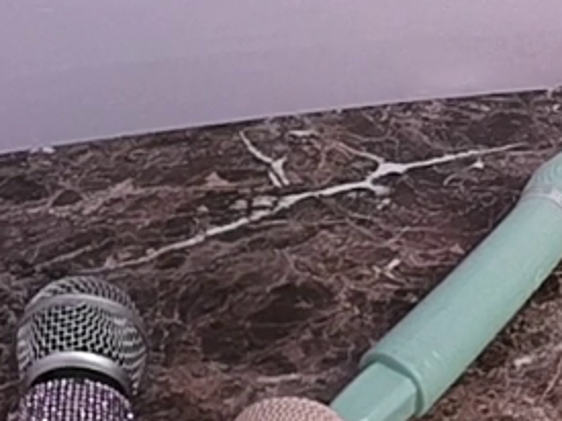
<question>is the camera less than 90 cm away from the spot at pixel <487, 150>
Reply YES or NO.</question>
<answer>YES.</answer>
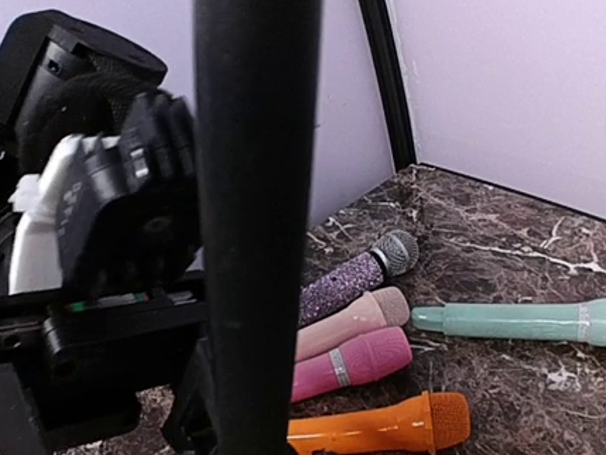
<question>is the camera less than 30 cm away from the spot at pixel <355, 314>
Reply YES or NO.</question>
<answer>NO.</answer>
